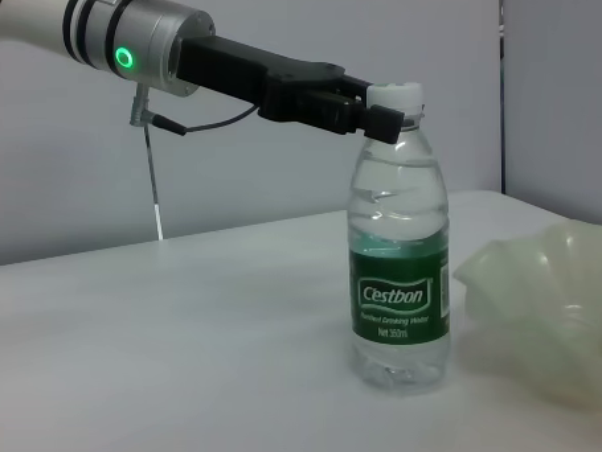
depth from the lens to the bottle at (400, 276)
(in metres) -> About 0.458 metres
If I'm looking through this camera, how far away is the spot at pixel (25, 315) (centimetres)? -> About 66.5 centimetres
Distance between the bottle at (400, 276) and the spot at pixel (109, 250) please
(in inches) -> About 17.7 inches
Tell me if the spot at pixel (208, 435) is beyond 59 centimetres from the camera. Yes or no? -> No
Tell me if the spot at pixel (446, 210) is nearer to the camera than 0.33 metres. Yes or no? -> No
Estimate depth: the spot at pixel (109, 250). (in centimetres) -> About 82.6 centimetres
